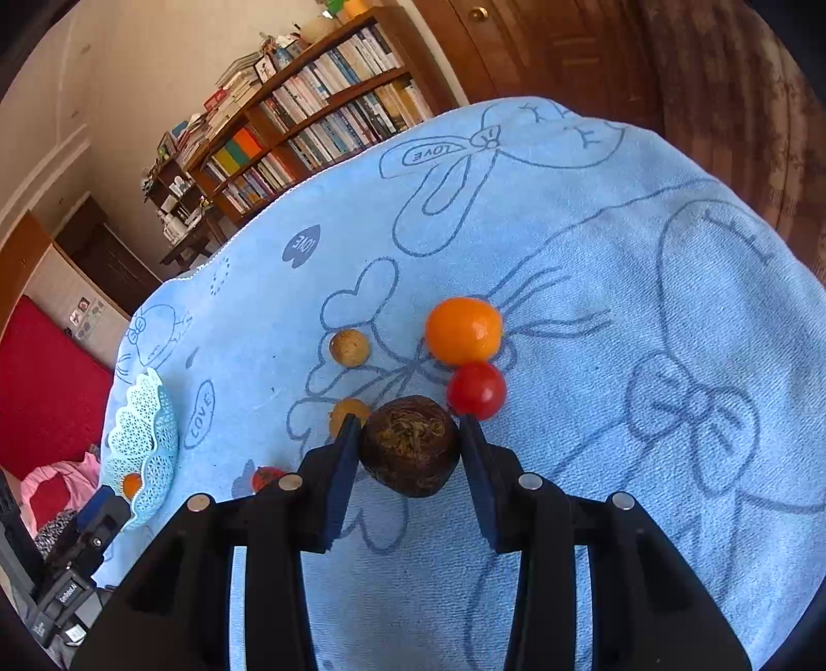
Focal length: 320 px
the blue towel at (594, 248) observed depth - 16.7 cm
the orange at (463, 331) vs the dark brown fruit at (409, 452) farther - The orange
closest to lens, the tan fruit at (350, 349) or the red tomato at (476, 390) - The red tomato
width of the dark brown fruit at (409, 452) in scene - 3.7 cm
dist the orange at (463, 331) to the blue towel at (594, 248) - 10.2 cm
